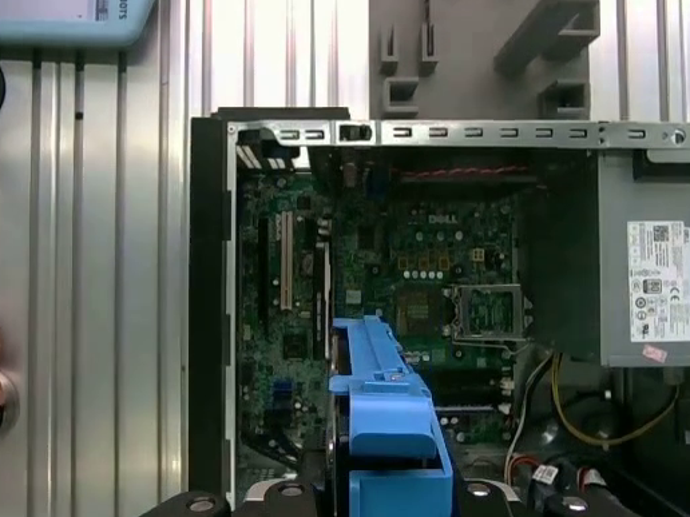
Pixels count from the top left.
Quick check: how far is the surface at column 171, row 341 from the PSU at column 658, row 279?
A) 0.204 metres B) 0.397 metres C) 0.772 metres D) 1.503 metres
B) 0.397 metres
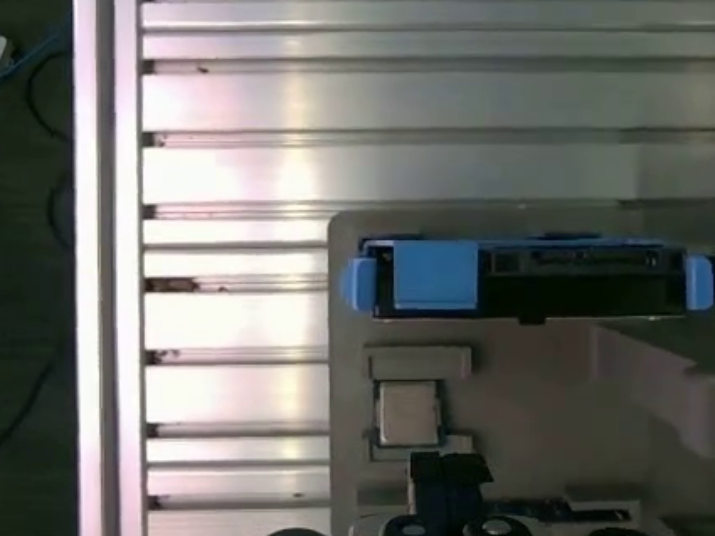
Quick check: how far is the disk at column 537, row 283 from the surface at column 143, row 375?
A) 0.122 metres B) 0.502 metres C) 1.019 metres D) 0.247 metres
D) 0.247 metres
